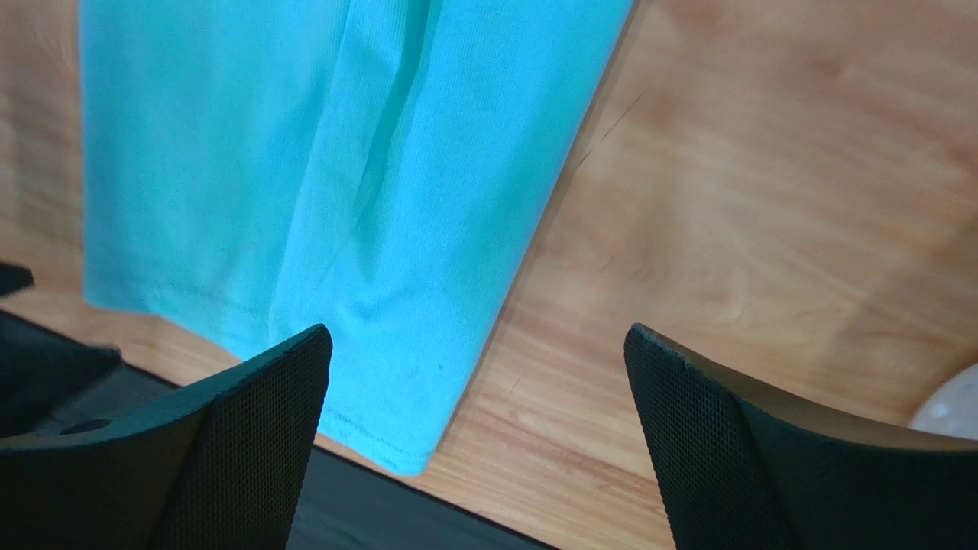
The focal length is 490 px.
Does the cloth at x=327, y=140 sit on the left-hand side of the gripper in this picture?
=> Yep
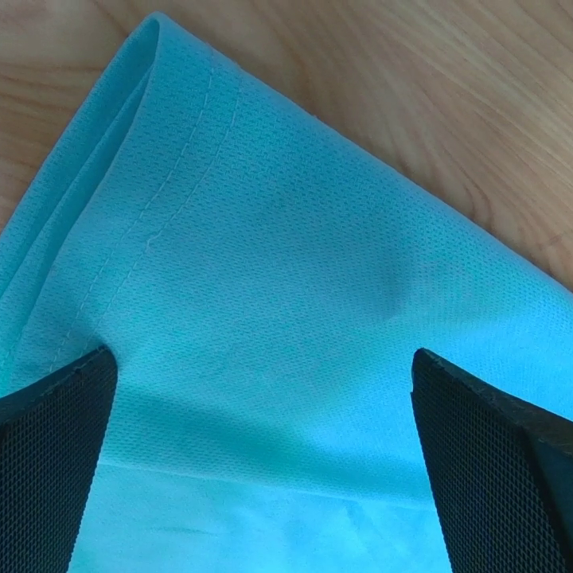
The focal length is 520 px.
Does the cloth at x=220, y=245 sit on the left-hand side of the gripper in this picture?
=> Yep
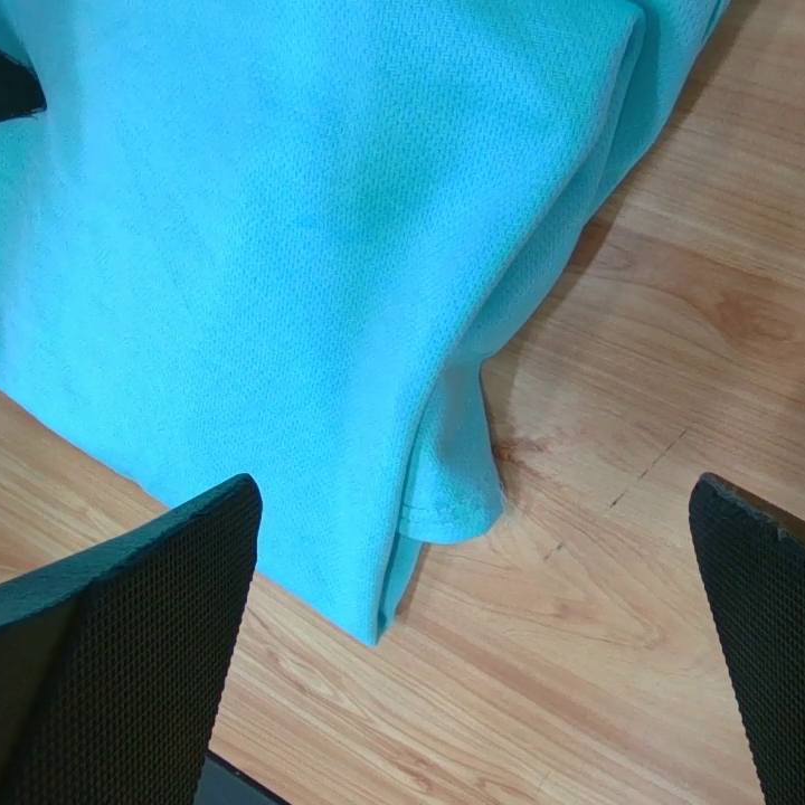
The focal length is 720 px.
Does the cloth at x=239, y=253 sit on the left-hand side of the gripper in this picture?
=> Yep
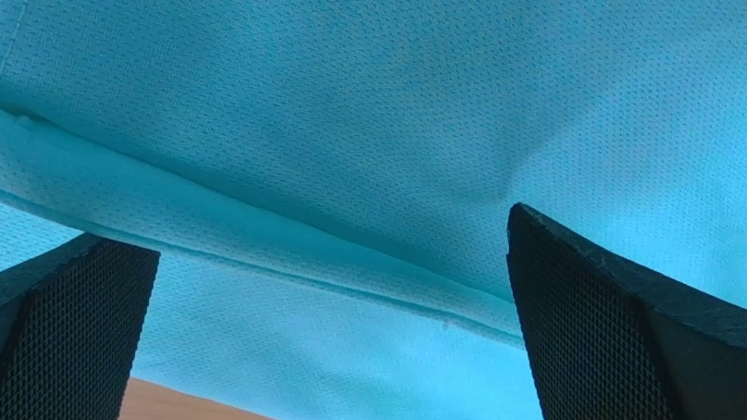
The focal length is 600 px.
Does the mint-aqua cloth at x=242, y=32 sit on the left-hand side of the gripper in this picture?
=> Yep
